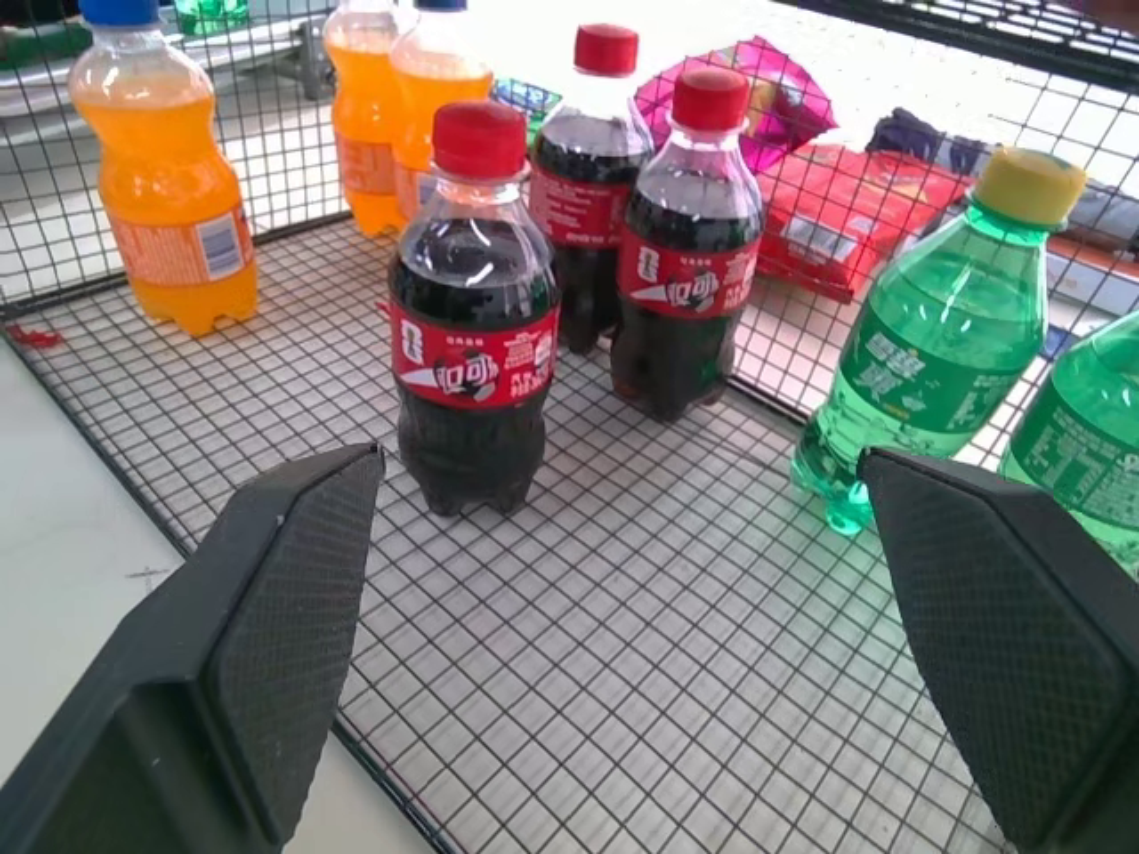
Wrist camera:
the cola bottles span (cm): 14.8
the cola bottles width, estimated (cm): 6.1
